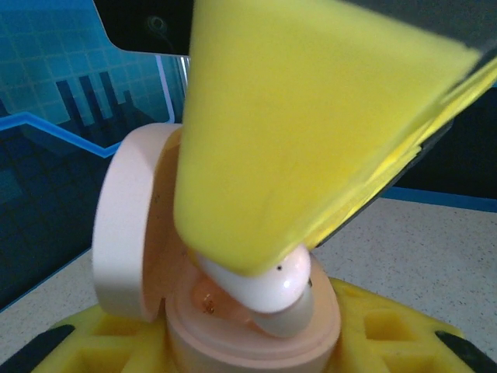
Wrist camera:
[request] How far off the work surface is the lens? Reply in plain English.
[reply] The lens's height over the work surface is 0.331 metres.
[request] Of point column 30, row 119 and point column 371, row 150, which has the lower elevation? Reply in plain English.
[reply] Of point column 30, row 119 and point column 371, row 150, point column 30, row 119 is lower.
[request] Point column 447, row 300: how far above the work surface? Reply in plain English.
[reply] Relative to the work surface, the height of point column 447, row 300 is 0.000 metres.
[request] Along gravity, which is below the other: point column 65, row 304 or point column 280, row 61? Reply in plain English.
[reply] The one that's lower is point column 65, row 304.
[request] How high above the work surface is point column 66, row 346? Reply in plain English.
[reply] Relative to the work surface, the height of point column 66, row 346 is 0.285 metres.
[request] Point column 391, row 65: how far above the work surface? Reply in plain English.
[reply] Point column 391, row 65 is 0.326 metres above the work surface.
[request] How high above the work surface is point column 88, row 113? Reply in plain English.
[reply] Point column 88, row 113 is 0.230 metres above the work surface.
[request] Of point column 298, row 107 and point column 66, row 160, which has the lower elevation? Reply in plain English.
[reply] The one that's lower is point column 66, row 160.
